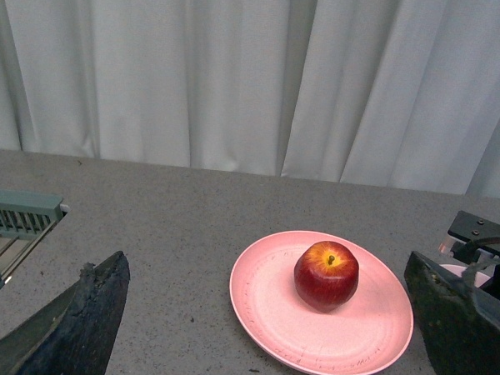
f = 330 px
Q: The wide salmon-pink plate at (352, 342): does the gripper go up or down in its camera picture to point straight at it?
[A] down
[B] up
A: A
Q: Work out how far left or right the wide salmon-pink plate at (352, 342) is from the claw.
[A] right 13.2 centimetres
[B] left 13.2 centimetres
A: A
Q: Advance the TCP 10 centimetres along its approach direction: would it remain short of the wide salmon-pink plate at (352, 342)?
[A] Yes
[B] No
A: A
